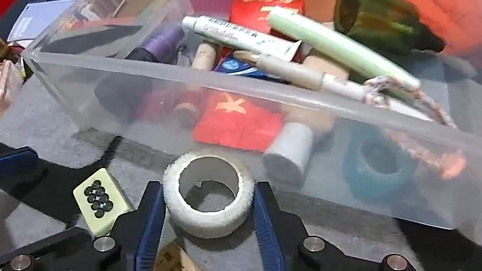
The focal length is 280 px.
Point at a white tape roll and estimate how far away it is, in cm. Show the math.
Position in the image: (194, 167)
Edges: (208, 150), (208, 238)
Span in the image = 238 - 150 = 88 px
True span ≈ 3.9 cm
Distance from the camera = focal length * true span / span in the image = 280 * 3.9 / 88 = 12.4 cm
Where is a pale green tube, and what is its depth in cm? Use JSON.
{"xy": [329, 42], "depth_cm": 15.5}
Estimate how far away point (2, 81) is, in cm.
57.1
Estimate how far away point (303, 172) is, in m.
0.113
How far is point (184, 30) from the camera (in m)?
0.199
